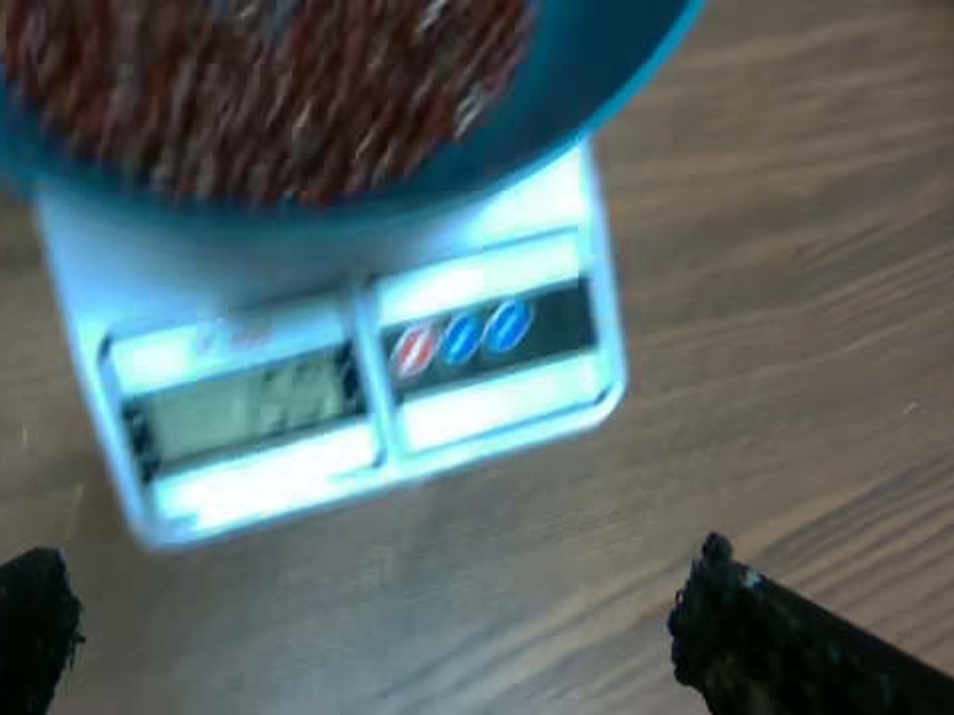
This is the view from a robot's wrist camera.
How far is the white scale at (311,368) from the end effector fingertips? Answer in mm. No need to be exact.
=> 94
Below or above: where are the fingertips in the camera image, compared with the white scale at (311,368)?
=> below
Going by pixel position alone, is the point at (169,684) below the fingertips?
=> yes
